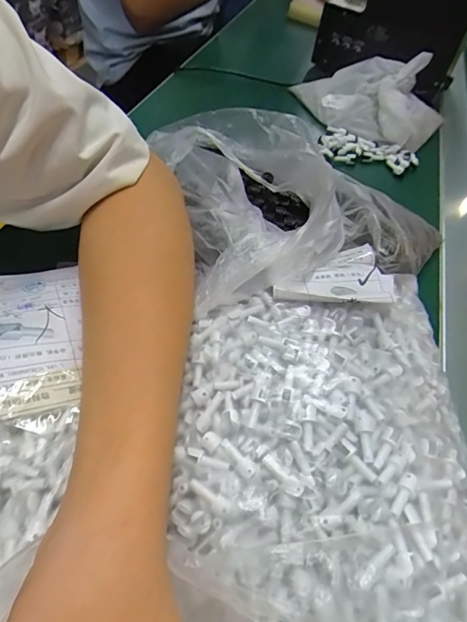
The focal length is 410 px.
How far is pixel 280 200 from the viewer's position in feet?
1.213

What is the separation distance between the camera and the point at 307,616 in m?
0.164

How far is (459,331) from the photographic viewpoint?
5.956 ft

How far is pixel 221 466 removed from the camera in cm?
20.8

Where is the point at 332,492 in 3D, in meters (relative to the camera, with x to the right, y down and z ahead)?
(0.048, 0.088, 0.197)

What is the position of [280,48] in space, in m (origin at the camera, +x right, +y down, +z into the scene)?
(0.083, -0.466, 0.722)

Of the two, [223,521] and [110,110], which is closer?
[223,521]

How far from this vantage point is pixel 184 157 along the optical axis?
354mm

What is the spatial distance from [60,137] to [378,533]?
0.845 feet

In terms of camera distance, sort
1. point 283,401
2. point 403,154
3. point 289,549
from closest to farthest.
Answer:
point 289,549
point 283,401
point 403,154

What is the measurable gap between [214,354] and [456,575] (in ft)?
0.519

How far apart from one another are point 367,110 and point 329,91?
54 millimetres

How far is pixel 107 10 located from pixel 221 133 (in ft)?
1.916

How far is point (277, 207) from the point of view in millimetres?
370

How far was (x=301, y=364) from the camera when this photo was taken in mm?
229

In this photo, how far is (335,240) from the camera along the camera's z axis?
0.296m

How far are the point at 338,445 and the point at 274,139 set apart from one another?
250 mm

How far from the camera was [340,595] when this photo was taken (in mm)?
181

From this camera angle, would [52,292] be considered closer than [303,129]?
Yes

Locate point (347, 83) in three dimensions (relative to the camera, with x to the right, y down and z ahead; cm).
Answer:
(14.5, -28.9, 51.7)

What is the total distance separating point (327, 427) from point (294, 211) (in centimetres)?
21.3

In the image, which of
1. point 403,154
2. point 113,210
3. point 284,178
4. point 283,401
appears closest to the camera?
point 283,401
